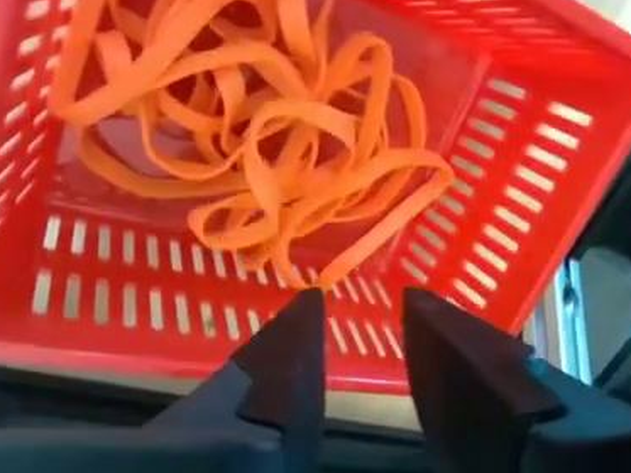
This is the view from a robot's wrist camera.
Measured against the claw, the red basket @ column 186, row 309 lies left.
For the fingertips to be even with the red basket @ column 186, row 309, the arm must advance 36 mm.
